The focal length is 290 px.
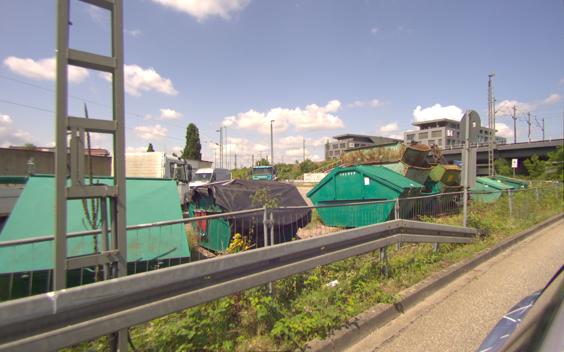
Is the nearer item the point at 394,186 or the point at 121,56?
the point at 121,56

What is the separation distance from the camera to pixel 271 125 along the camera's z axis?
44.3m

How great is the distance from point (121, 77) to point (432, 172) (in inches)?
489

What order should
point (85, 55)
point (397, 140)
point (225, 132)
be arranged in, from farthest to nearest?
point (225, 132) → point (397, 140) → point (85, 55)

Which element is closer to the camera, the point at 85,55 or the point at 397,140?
the point at 85,55

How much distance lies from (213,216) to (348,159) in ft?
24.7

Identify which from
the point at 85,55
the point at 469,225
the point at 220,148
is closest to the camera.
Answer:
the point at 85,55

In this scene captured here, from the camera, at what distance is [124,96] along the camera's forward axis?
1.89m

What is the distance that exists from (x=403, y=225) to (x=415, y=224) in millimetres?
614

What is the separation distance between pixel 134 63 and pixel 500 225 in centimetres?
890

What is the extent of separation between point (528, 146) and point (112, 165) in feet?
193

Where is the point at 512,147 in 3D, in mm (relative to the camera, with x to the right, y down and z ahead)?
(40780, -4119, 50727)

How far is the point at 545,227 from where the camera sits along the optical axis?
7963mm

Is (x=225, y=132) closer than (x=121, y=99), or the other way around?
(x=121, y=99)

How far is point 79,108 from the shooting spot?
177cm

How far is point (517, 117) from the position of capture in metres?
56.9

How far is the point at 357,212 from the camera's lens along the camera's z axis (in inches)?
354

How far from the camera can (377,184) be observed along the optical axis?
8586 millimetres

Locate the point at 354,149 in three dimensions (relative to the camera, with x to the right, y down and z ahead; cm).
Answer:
(312, -92, 1194)

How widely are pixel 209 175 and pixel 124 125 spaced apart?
2718 cm

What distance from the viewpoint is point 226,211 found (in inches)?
219

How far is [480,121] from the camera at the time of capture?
18.3 feet

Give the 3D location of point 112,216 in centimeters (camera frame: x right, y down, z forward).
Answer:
(-194, 50, 342)
